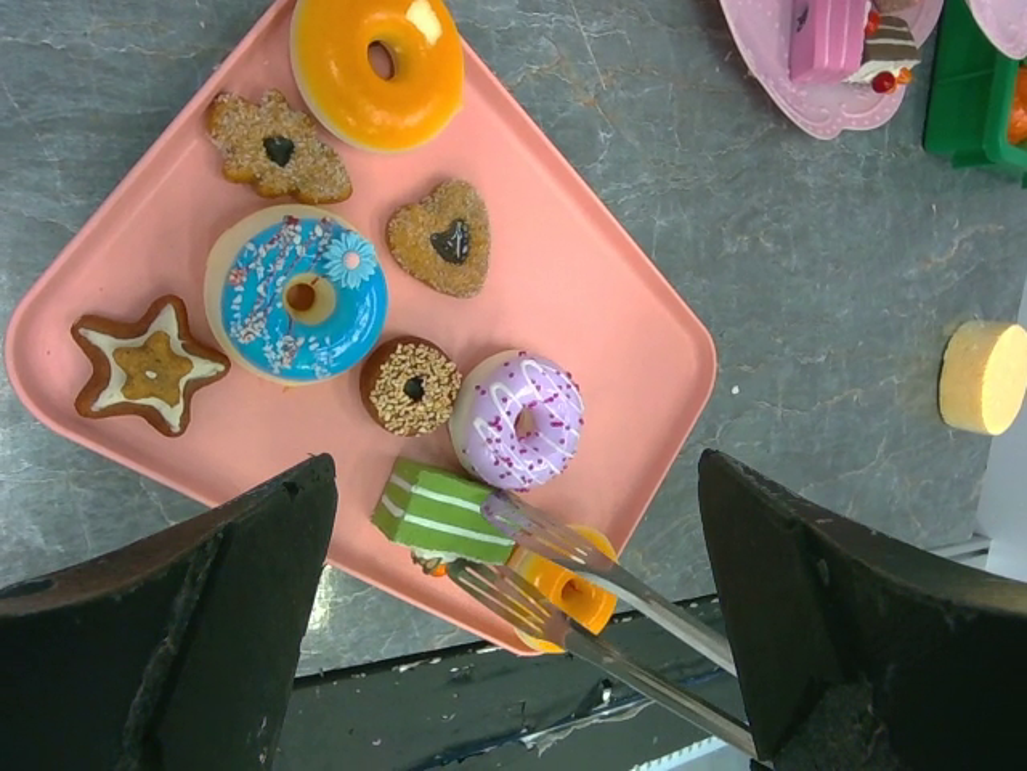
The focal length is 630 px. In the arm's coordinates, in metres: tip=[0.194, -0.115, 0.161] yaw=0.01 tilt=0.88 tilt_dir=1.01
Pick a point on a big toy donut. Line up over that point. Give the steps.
Big toy donut: at (515, 424)
Spot straight below the gripper: (327, 385)
Gap right in the picture ≈ 0.090 m
Gap up in the picture ≈ -0.027 m
Picture right, in the arm's axes = (cos(yaw), sin(yaw)) = (cos(0.01), sin(0.01)) = (1.000, 0.010)
Picture up, in the arm's axes = (-sin(yaw), cos(yaw)) = (-0.010, 1.000)
Move = gap right × picture right + gap up × picture up = 0.090 × (1.000, 0.010) + (-0.027) × (-0.010, 1.000) = (0.090, -0.026) m
Goal = tip + move = (0.194, -0.115) + (0.090, -0.026) = (0.284, -0.141) m
Length of the move = √(0.090² + (-0.026)²) = 0.094 m
Lined up before the move (within 0.02 m)? 0.094 ≥ 0.02, so no
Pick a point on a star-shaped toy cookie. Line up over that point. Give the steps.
Star-shaped toy cookie: at (151, 365)
Spot straight below the gripper: (327, 385)
Gap right in the picture ≈ -0.067 m
Gap up in the picture ≈ 0.015 m
Picture right, in the arm's axes = (cos(yaw), sin(yaw)) = (cos(0.01), sin(0.01)) = (1.000, 0.010)
Picture up, in the arm's axes = (-sin(yaw), cos(yaw)) = (-0.010, 1.000)
Move = gap right × picture right + gap up × picture up = -0.067 × (1.000, 0.010) + 0.015 × (-0.010, 1.000) = (-0.067, 0.014) m
Goal = tip + move = (0.194, -0.115) + (-0.067, 0.014) = (0.127, -0.101) m
Length of the move = √((-0.067)² + 0.014²) = 0.068 m
Lined up before the move (within 0.02 m)? 0.068 ≥ 0.02, so no
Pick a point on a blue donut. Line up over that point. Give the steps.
Blue donut: at (273, 333)
Spot straight below the gripper: (327, 385)
Gap right in the picture ≈ -0.028 m
Gap up in the picture ≈ 0.025 m
Picture right, in the arm's axes = (cos(yaw), sin(yaw)) = (cos(0.01), sin(0.01)) = (1.000, 0.010)
Picture up, in the arm's axes = (-sin(yaw), cos(yaw)) = (-0.010, 1.000)
Move = gap right × picture right + gap up × picture up = -0.028 × (1.000, 0.010) + 0.025 × (-0.010, 1.000) = (-0.028, 0.025) m
Goal = tip + move = (0.194, -0.115) + (-0.028, 0.025) = (0.166, -0.090) m
Length of the move = √((-0.028)² + 0.025²) = 0.038 m
Lined up before the move (within 0.02 m)? 0.038 ≥ 0.02, so no
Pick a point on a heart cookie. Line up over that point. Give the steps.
Heart cookie: at (437, 236)
Spot straight below the gripper: (327, 385)
Gap right in the picture ≈ 0.049 m
Gap up in the picture ≈ 0.064 m
Picture right, in the arm's axes = (cos(yaw), sin(yaw)) = (cos(0.01), sin(0.01)) = (1.000, 0.010)
Picture up, in the arm's axes = (-sin(yaw), cos(yaw)) = (-0.010, 1.000)
Move = gap right × picture right + gap up × picture up = 0.049 × (1.000, 0.010) + 0.064 × (-0.010, 1.000) = (0.048, 0.064) m
Goal = tip + move = (0.194, -0.115) + (0.048, 0.064) = (0.242, -0.051) m
Length of the move = √(0.048² + 0.064²) = 0.080 m
Lined up before the move (within 0.02 m)? 0.080 ≥ 0.02, so no
